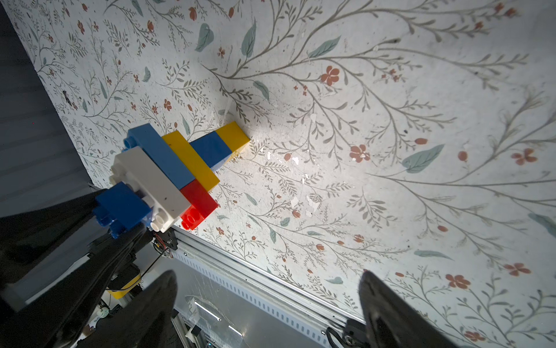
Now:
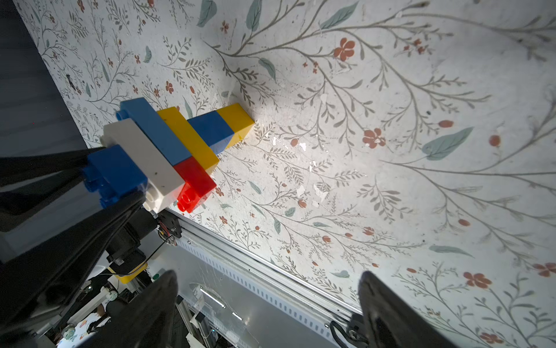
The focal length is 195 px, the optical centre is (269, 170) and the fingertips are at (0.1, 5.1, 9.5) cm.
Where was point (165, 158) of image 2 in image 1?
[172, 183]
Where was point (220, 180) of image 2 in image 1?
[217, 193]
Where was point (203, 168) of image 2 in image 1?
[206, 190]
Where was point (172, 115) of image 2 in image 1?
[176, 140]
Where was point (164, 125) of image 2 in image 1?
[170, 150]
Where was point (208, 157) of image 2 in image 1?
[210, 179]
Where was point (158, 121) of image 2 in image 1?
[164, 147]
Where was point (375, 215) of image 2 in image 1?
[364, 224]
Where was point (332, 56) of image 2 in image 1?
[319, 81]
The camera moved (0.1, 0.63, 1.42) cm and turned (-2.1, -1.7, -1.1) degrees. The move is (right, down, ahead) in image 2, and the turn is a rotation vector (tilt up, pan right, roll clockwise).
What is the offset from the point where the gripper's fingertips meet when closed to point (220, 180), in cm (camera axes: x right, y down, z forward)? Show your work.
Match in image 1: (217, 193)
Lens distortion: small
With the camera's turn undone = (217, 193) rotated by (2.1, 1.7, 1.1) degrees = (223, 185)
Disparity in y = 185 − 180 = 5 px, too small to triangulate
Depth by eye ≈ 32.5 cm
Right of the camera = (x − centre x) × depth / focal length = (220 − 269) × 32.5 / 195 = -8.2 cm
Down from the camera = (y − centre y) × depth / focal length = (180 − 170) × 32.5 / 195 = 1.7 cm
Offset = (right, down, depth) − fingertips = (-8.2, 1.7, 32.5) − (0.1, 5.1, 9.5) = (-8.3, -3.4, 23.0) cm
Between the fingers? no
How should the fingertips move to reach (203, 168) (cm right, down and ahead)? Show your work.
Match in image 1: (206, 190)
Lens distortion: small, but non-square pixels can throw off triangulation
Depth by eye ≈ 14.3 cm
Right of the camera = (x − centre x) × depth / focal length = (203 − 269) × 14.3 / 195 = -4.8 cm
Down from the camera = (y − centre y) × depth / focal length = (168 − 170) × 14.3 / 195 = -0.1 cm
Offset = (right, down, depth) − fingertips = (-4.8, -0.1, 14.3) − (0.1, 5.1, 9.5) = (-4.9, -5.2, 4.8) cm
Between the fingers? no
